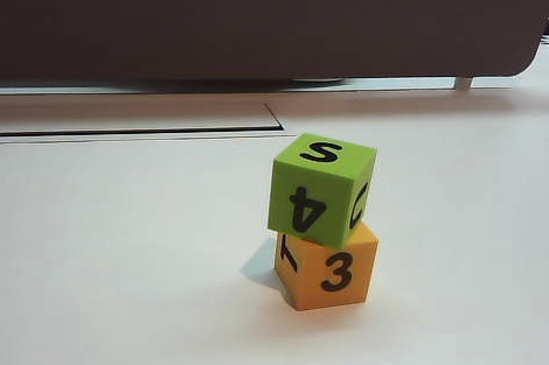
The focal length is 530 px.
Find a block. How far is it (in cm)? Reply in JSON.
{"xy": [320, 181], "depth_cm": 31.0}
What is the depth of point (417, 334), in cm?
33.9
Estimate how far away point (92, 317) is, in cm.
33.8
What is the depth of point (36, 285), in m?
0.363
